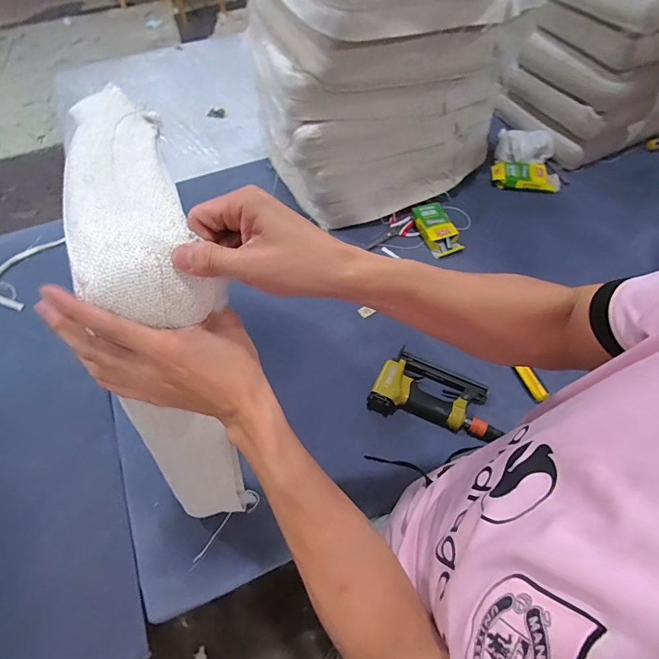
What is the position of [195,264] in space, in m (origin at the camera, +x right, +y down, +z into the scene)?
(-0.092, -0.045, 0.268)

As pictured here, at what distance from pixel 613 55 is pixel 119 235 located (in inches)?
45.36

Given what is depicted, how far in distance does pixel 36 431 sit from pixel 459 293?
0.837m

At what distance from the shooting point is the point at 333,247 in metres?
0.280

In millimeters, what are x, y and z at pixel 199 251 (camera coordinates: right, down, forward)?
(-89, -53, 266)

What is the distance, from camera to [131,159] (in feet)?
1.201

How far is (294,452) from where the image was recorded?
320 millimetres

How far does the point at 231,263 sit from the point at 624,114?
1.224 meters

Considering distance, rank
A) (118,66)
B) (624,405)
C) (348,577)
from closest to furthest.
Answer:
(624,405) → (348,577) → (118,66)

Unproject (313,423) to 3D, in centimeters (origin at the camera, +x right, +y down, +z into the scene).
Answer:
(-2.8, 16.8, 70.1)

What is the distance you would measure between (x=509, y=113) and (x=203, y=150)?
3.310 feet

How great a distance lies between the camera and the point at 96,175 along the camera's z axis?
332 mm

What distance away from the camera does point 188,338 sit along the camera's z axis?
0.294 metres

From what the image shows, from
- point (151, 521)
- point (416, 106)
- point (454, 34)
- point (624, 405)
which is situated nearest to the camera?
point (624, 405)

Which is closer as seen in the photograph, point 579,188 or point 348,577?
point 348,577

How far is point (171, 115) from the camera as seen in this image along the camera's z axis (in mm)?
1493

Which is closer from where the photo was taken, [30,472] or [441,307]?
[441,307]

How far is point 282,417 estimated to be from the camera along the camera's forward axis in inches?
12.78

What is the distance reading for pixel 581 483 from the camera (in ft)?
0.725

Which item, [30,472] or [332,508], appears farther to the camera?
[30,472]

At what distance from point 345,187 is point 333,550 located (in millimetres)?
774

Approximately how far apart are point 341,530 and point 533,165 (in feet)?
3.657

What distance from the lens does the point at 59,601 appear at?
61.4 cm
